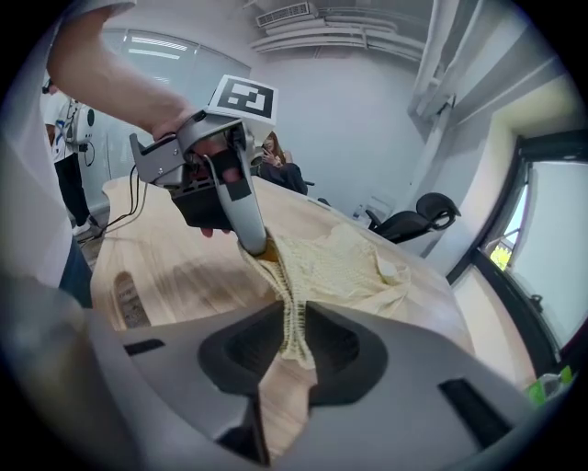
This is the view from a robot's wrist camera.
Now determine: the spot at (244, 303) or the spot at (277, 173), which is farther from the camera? spot at (277, 173)
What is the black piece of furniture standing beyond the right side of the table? It is a black office chair with a headrest.
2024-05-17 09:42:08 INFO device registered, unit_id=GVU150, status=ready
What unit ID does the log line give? GVU150
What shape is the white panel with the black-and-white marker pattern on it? The face with the marker pattern is roughly square.
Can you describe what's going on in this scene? In a pale-walled office, someone is using a hand-held gripper to hold a cream-coloured knitted fabric over a light wooden table. The camera's own gripper is in the foreground, with the fabric's edge hanging between its dark jaws. Other people and an office chair can be seen in the background, and there is a window on the right.
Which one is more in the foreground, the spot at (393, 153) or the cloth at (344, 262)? cloth at (344, 262)
